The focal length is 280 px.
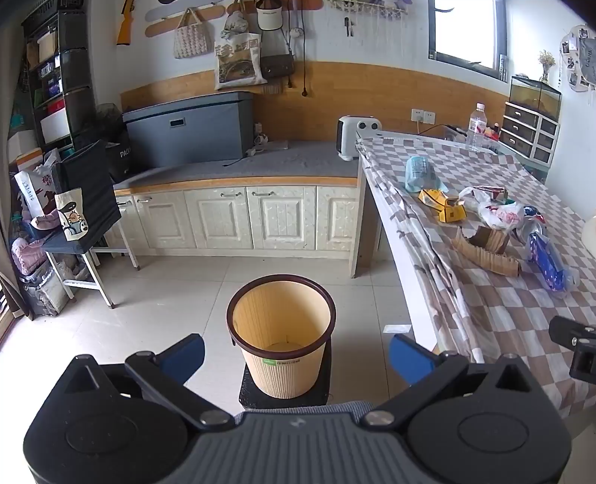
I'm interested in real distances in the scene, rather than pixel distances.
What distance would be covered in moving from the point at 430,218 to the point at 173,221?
1.446 m

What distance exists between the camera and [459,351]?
0.798 feet

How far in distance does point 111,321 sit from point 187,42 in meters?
1.774

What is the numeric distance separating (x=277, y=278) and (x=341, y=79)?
145.2cm

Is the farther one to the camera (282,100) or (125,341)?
(282,100)

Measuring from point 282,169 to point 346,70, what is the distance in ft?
2.793

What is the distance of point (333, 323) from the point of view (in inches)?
23.68

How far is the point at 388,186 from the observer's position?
0.599m

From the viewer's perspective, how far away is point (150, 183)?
1379 millimetres

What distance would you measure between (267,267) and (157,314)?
0.671 m

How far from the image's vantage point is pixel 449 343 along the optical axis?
0.844 ft

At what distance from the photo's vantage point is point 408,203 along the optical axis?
506mm

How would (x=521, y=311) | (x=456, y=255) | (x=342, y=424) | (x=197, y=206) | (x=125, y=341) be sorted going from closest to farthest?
(x=342, y=424), (x=521, y=311), (x=456, y=255), (x=125, y=341), (x=197, y=206)

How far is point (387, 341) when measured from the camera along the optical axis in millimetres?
1129

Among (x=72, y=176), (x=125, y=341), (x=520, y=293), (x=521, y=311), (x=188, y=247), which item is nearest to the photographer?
(x=521, y=311)

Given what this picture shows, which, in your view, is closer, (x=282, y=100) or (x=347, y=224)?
(x=347, y=224)

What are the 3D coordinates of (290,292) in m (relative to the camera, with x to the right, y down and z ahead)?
(-0.021, 0.137, 0.744)

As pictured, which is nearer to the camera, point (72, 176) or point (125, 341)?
point (72, 176)

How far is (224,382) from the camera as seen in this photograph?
98.1cm

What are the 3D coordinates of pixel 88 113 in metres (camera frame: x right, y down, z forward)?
(-1.370, -0.898, 1.317)

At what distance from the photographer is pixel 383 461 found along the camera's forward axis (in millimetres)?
41

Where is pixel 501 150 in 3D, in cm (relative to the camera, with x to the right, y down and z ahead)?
(124.0, -60.3, 131.2)

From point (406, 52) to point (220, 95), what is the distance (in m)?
1.200
